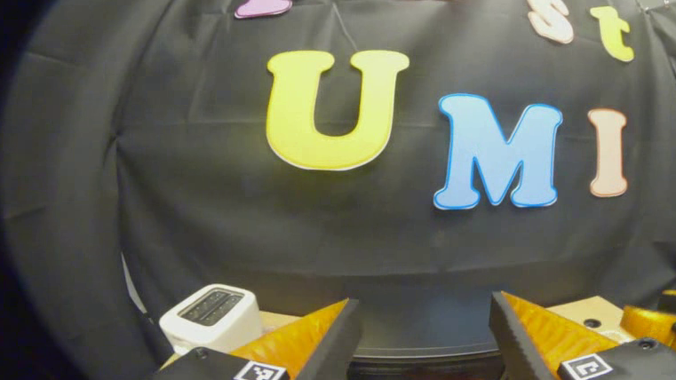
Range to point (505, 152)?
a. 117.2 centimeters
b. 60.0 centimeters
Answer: b
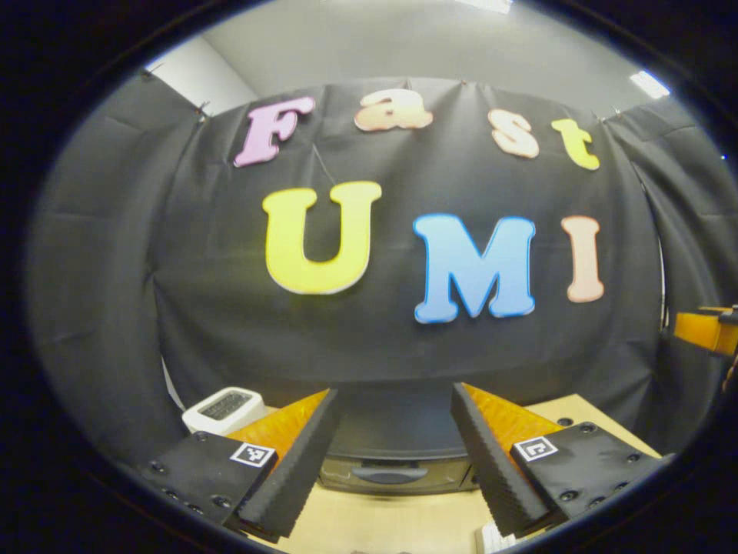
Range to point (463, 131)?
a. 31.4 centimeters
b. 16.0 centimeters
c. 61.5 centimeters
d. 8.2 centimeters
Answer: c
